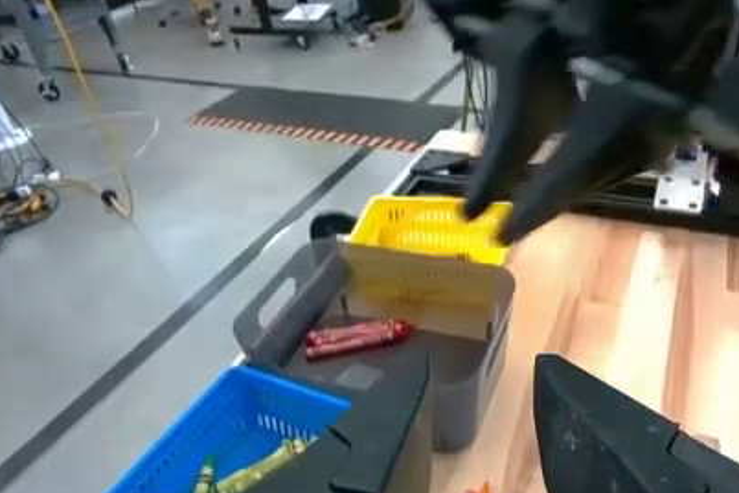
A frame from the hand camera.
**In the wrist view, how should the gripper be shifted to sit in line with the blue bin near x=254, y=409?**
Correction is 5.8 inches to the left and 7.8 inches down.

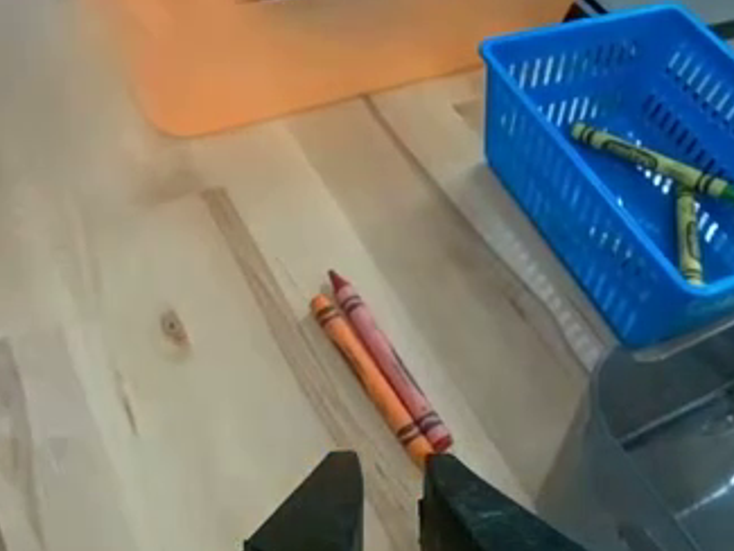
**In the wrist view, how should the gripper be shifted to sit in line with the blue bin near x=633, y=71?**
Correction is 5.4 inches to the right and 2.6 inches up.

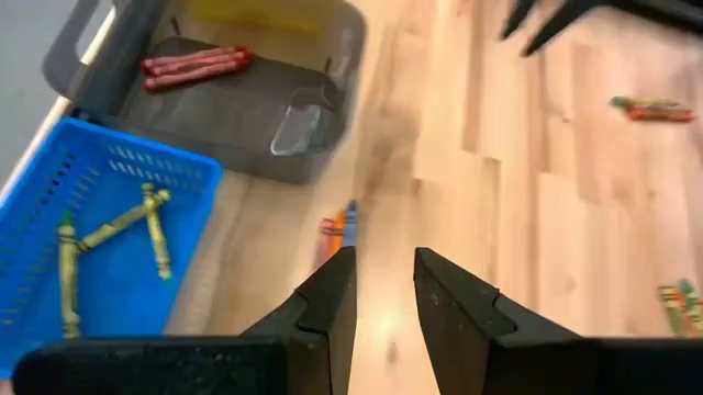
**In the wrist view, how should the gripper be shifted to sit in line with the grey bin near x=259, y=119?**
Correction is 3.8 inches to the left and 0.6 inches up.

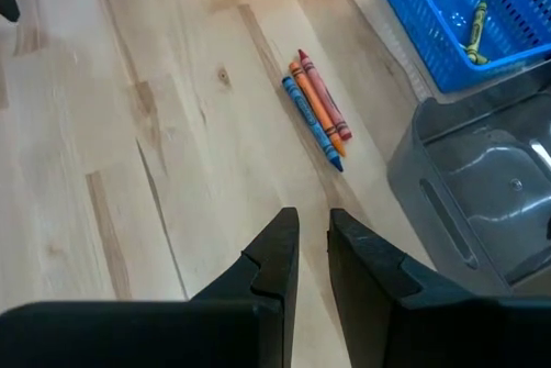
**In the wrist view, how should the gripper be shifted to sit in line with the blue bin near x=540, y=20?**
Correction is 7.9 inches to the right and 2.6 inches up.

